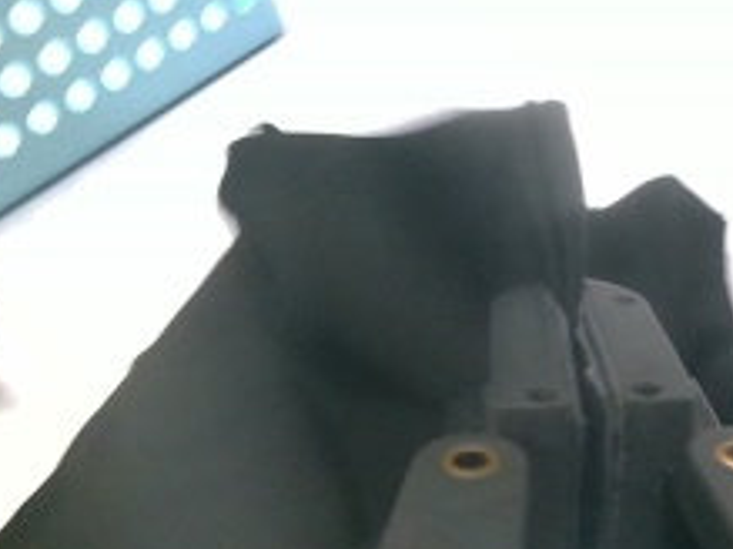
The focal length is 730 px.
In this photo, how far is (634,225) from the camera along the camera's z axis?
18.6 cm

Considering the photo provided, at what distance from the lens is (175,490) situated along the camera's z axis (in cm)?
18.2

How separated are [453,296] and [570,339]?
6.7 centimetres

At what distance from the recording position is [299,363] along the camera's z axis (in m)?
0.195

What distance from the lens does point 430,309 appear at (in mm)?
167

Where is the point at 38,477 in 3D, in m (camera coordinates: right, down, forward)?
(-0.082, 0.052, 0.202)

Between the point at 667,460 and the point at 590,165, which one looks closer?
the point at 667,460

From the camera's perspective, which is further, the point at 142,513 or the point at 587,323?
the point at 142,513

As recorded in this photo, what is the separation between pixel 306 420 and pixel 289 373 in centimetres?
1.5

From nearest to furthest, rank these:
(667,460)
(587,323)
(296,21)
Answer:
(667,460) < (587,323) < (296,21)

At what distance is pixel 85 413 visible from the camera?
212 mm

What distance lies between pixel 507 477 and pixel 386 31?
0.863ft

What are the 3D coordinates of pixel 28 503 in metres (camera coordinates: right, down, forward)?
(-0.080, 0.056, 0.191)

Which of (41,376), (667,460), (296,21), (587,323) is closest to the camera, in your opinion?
(667,460)

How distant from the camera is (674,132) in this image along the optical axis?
21.5 cm

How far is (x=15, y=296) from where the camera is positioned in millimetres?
255

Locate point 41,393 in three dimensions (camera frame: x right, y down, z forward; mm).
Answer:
(-89, 34, 222)

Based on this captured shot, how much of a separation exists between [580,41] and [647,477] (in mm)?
217

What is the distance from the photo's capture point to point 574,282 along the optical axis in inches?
4.56

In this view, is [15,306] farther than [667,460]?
Yes

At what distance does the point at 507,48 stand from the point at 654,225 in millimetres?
115

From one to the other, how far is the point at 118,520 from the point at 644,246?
145 millimetres

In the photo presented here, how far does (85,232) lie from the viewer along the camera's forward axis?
268mm
